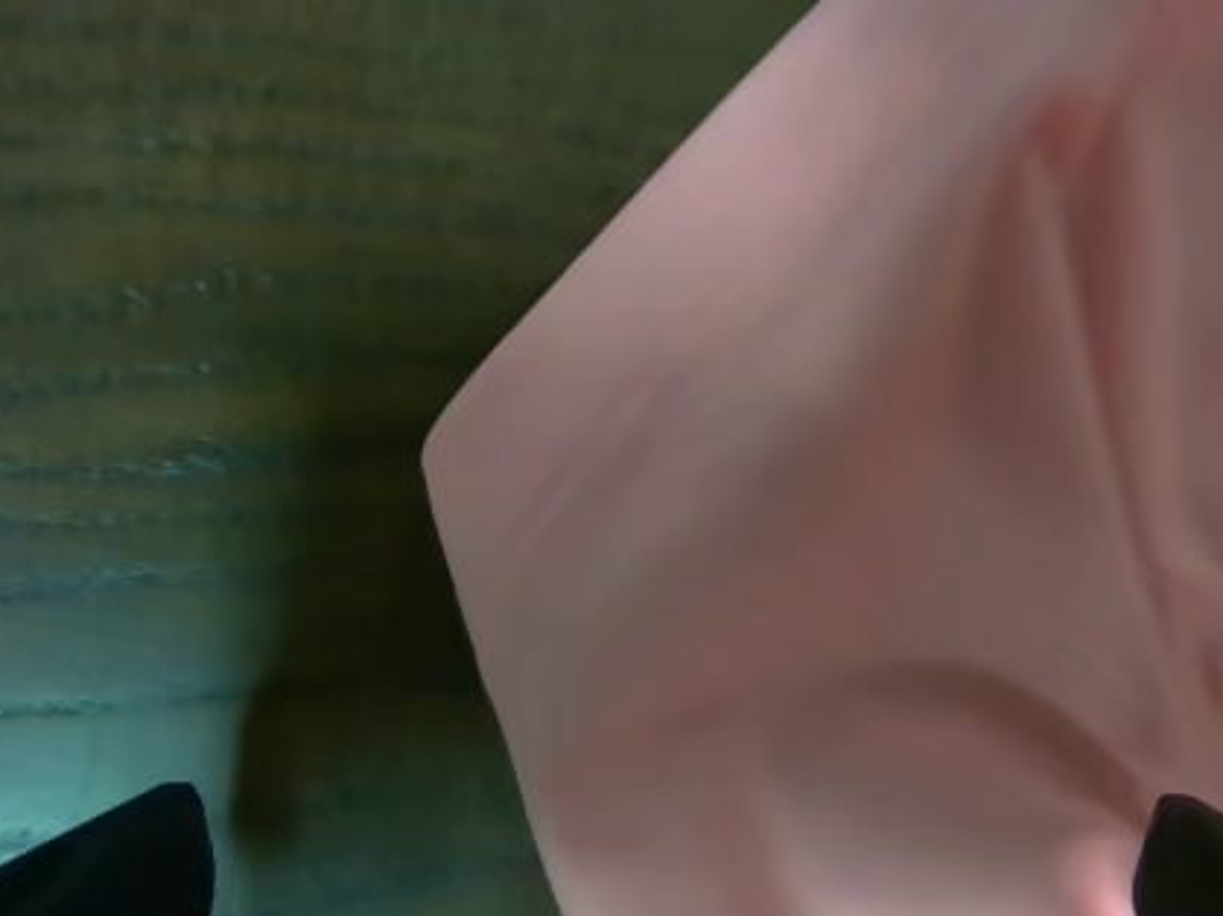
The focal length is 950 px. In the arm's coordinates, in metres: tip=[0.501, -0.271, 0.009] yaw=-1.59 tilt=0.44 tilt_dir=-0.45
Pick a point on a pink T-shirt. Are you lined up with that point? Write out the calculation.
Pink T-shirt: pixel (1020, 468)
Where the gripper would land: (642, 809)
Error right in the image ≈ 0.046 m
Error up in the image ≈ 0.042 m
Image right, in the arm's axes = (cos(yaw), sin(yaw)) = (cos(-1.59), sin(-1.59)) = (-0.019, -1.000)
Image up, in the arm's axes = (-sin(yaw), cos(yaw)) = (1.000, -0.019)
Move = error right × image right + error up × image up = 0.046 × (-0.019, -1.000) + 0.042 × (1.000, -0.019) = (0.041, -0.047) m
New position = tip + move = (0.501, -0.271) + (0.041, -0.047) = (0.542, -0.318) m
Length of the move = √(0.041² + (-0.047)²) = 0.062 m
Lined up (within 0.02 m)? 0.062 ≥ 0.02, so no
